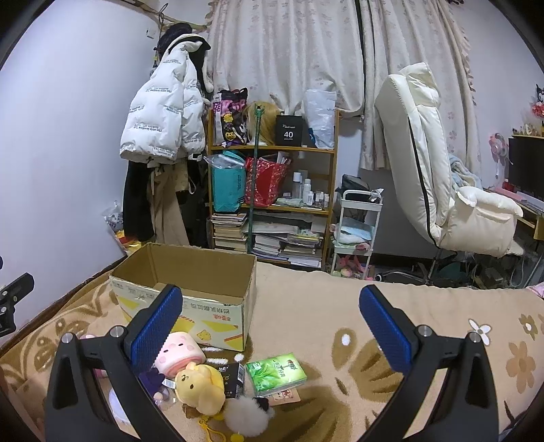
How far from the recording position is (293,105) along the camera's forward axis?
103.2 centimetres

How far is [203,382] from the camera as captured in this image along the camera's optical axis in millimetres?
185

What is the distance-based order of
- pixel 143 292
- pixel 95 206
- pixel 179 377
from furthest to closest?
pixel 95 206
pixel 143 292
pixel 179 377

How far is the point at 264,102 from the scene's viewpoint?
3.331 feet

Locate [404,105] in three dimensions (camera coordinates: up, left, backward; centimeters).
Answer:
(43.8, -48.5, -55.6)

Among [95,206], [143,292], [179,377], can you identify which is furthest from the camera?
[95,206]

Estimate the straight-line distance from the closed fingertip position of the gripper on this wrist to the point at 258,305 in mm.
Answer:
317

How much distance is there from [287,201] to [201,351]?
94.5 cm

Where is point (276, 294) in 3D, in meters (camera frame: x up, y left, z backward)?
(-0.155, -0.013, -0.458)

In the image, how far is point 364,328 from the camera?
0.35 meters

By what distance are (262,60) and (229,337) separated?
1.40 meters

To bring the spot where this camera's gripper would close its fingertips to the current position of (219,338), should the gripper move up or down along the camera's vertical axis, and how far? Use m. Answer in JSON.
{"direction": "down", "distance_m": 0.141}

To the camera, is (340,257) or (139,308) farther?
(340,257)

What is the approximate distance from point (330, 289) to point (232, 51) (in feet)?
4.84

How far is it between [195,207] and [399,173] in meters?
1.16

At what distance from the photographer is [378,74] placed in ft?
2.88

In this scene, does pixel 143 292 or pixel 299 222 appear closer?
pixel 143 292

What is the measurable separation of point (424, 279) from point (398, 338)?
49.62 inches

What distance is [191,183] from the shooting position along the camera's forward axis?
120.5cm

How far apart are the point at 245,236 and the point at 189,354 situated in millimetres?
977

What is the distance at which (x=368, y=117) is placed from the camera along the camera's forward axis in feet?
3.29

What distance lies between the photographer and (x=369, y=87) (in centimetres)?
92.4

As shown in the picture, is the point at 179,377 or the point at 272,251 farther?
the point at 272,251

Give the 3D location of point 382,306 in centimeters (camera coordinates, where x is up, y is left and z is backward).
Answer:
(-3.7, -5.1, -8.1)

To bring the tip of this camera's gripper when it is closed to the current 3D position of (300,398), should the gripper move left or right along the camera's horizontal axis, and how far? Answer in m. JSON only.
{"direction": "right", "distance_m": 0.040}

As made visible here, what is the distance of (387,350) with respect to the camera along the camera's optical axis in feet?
0.22

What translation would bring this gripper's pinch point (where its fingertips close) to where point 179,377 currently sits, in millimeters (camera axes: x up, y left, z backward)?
(-165, 123, -76)
